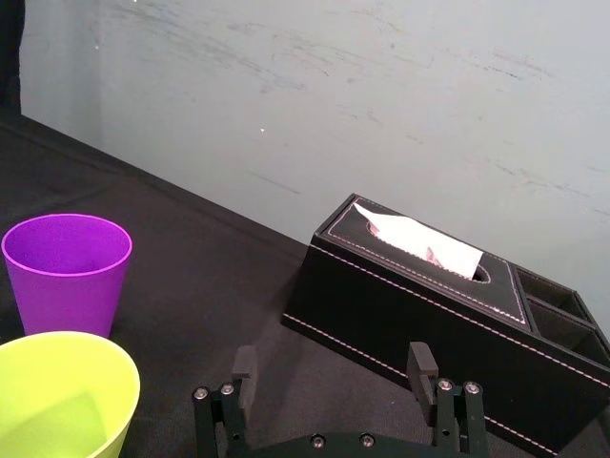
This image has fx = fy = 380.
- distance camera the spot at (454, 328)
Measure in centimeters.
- 27.8 cm.
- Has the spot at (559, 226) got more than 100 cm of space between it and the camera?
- No.
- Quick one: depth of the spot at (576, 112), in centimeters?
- 53.6 cm.
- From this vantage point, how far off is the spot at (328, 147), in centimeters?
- 67.9 cm.
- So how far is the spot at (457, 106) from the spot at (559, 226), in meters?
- 0.253 m.
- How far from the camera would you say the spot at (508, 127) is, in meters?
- 0.572 m.
